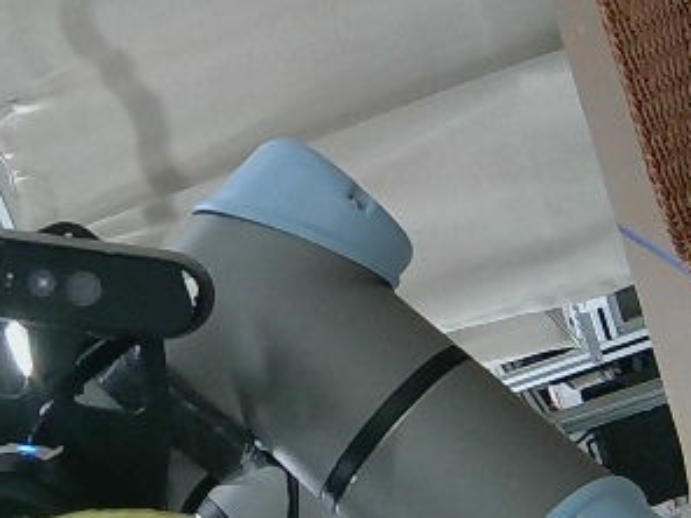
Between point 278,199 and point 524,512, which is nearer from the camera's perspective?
point 524,512

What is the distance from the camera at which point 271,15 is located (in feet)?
5.774

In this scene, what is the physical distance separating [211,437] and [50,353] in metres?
0.084

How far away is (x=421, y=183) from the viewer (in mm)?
1799

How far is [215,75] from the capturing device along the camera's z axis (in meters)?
1.783

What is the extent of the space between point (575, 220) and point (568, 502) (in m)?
1.500

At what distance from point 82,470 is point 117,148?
155.5 cm

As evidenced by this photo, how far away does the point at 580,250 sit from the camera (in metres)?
1.830

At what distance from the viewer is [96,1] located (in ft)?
5.750

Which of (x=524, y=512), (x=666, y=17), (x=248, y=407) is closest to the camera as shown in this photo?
(x=524, y=512)

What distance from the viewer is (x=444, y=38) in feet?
5.796

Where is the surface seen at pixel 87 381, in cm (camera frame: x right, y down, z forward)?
(-7.5, 3.5, 30.8)

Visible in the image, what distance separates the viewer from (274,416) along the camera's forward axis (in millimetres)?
373

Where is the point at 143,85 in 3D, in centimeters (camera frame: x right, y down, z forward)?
(-33.8, -29.2, 178.6)

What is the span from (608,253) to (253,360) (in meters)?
1.530

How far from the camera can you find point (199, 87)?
178.8 cm

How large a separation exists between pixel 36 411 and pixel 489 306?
1.590 metres

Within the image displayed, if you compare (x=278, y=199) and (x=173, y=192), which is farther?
(x=173, y=192)

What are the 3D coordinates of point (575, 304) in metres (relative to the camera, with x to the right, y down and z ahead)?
(0.399, 0.079, 1.905)

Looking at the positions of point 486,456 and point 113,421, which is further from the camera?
point 486,456

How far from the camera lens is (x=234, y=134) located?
1806 millimetres

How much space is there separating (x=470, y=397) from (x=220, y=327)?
0.294 ft

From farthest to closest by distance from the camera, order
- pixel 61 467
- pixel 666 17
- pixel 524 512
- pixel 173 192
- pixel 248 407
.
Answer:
pixel 173 192 > pixel 666 17 > pixel 248 407 > pixel 524 512 > pixel 61 467
